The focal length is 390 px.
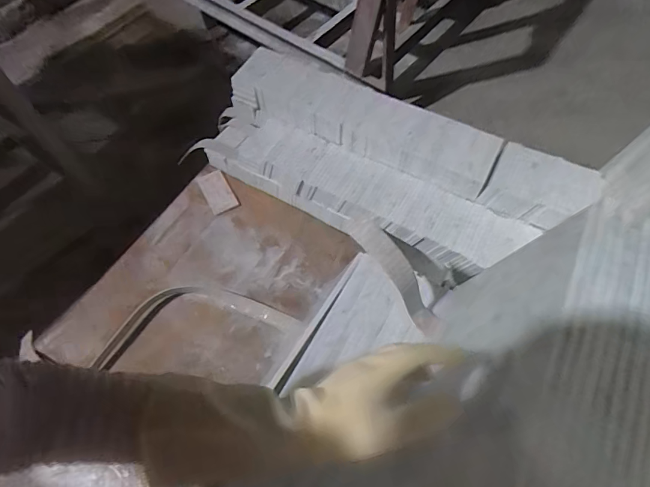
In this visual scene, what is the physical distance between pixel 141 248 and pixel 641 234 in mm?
1064

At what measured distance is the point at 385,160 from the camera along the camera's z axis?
3.152 feet

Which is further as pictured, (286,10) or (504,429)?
(286,10)

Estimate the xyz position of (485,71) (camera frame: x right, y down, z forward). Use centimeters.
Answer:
(65.8, -71.0, 160.3)

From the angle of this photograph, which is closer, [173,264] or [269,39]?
[173,264]

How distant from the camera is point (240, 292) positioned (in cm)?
98.6

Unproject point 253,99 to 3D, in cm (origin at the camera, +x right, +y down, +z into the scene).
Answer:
(-19.0, -38.3, 103.8)

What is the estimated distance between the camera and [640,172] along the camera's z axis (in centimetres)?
74.6

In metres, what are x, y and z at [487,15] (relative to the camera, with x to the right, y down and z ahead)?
(0.715, -1.005, 1.714)

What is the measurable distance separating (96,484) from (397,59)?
1592 mm

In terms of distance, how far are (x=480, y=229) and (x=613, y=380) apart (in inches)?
24.31

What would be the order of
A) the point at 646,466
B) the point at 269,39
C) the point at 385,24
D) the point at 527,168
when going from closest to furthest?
the point at 646,466
the point at 527,168
the point at 385,24
the point at 269,39

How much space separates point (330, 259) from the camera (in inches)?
40.44

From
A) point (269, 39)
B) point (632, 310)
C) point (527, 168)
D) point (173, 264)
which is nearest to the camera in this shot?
point (632, 310)

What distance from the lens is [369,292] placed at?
673mm

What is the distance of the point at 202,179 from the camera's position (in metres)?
1.128

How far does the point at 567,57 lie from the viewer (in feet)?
4.939

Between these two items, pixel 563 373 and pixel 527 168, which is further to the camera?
pixel 527 168

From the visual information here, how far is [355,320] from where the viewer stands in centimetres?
66.1

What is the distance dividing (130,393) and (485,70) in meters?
1.749

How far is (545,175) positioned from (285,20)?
131.1 centimetres

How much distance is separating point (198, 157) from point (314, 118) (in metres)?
0.373

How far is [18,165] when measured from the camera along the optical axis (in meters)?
1.380
